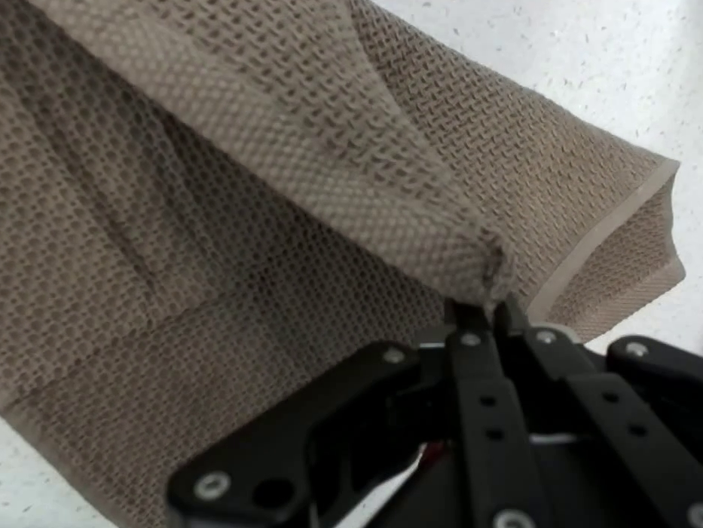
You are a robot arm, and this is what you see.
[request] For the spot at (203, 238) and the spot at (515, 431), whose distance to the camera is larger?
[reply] Looks like the spot at (203, 238).
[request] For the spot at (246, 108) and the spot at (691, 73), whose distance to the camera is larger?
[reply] Looks like the spot at (691, 73).
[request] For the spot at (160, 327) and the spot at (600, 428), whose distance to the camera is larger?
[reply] Looks like the spot at (160, 327).
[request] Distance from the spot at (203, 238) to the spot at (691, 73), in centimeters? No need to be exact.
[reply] Looks like 28cm.
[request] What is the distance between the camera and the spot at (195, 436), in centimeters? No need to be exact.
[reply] Roughly 26cm from the viewpoint.
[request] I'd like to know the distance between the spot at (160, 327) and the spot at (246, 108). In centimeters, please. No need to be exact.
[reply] Straight line: 12cm.
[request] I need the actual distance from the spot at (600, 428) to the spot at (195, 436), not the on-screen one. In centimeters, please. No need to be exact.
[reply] Approximately 21cm.
